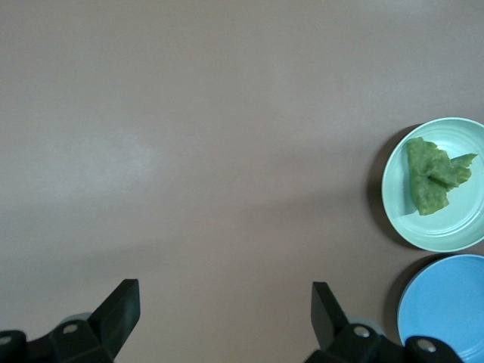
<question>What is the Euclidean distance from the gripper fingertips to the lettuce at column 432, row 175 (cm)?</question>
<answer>39.1 cm.</answer>
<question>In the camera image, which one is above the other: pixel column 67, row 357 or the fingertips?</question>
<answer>The fingertips.</answer>
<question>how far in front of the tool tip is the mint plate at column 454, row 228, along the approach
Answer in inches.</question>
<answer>11.1 in.</answer>
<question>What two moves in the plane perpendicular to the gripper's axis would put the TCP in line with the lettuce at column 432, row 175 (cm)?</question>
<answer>28.3 cm right / 5.3 cm up.</answer>
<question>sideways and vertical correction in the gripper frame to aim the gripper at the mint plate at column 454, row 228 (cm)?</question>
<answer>33.3 cm right / 2.9 cm down.</answer>
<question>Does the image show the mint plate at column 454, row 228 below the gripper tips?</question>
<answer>No.</answer>
